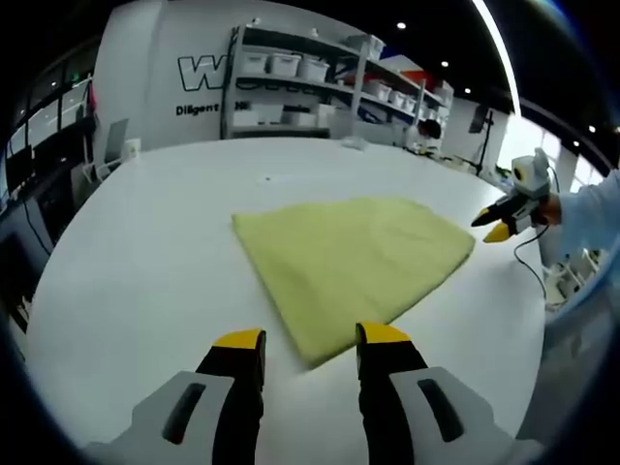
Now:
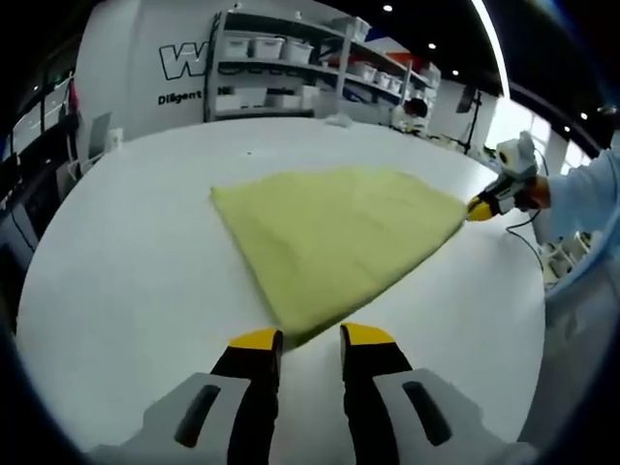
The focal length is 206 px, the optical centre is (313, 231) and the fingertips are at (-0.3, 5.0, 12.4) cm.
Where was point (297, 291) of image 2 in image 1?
[314, 321]
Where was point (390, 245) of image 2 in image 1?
[399, 278]
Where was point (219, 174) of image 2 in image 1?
[237, 200]
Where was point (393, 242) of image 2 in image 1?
[402, 276]
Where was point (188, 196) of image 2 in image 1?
[209, 221]
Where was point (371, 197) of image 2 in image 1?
[384, 229]
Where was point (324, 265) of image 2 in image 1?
[338, 297]
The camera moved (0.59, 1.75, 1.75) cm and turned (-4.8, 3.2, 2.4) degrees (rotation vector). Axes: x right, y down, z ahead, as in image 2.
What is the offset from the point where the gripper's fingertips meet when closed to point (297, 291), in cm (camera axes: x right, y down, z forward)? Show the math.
Same point in image 1: (314, 321)
Lens distortion: too large to triangulate
Depth ≈ 14.4 cm
Right of the camera = (x - centre x) × depth / focal length = (297 - 313) × 14.4 / 206 = -1.1 cm
Down from the camera = (y - centre y) × depth / focal length = (291 - 231) × 14.4 / 206 = 4.2 cm
Offset = (right, down, depth) - fingertips = (-1.1, 4.2, 14.4) - (-0.3, 5.0, 12.4) = (-0.8, -0.8, 2.0) cm
Is that point where the fingertips would close? no
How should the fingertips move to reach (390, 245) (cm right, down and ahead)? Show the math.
Same point in image 1: (399, 278)
Lens distortion: too large to triangulate
Depth ≈ 20.7 cm
Right of the camera ≈ 8.2 cm
Down from the camera ≈ 1.4 cm
Offset = (right, down, depth) - fingertips = (8.2, 1.4, 20.7) - (-0.3, 5.0, 12.4) = (8.5, -3.6, 8.3) cm
Is that point where the fingertips would close? no
